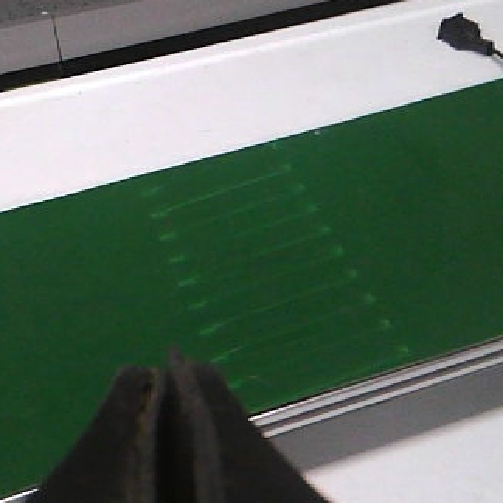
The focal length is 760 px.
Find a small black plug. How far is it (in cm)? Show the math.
Position in the image: (458, 31)
Edge pixels: (442, 21), (495, 50)
Size in pixels = √((495 - 442)² + (50 - 21)²) = 60 px
Real size ≈ 4.3 cm
Distance = focal length × real size / size in pixels = 760 × 4.3 / 60 = 54.5 cm
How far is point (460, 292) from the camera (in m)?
0.34
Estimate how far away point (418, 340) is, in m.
0.33
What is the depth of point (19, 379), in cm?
32.7
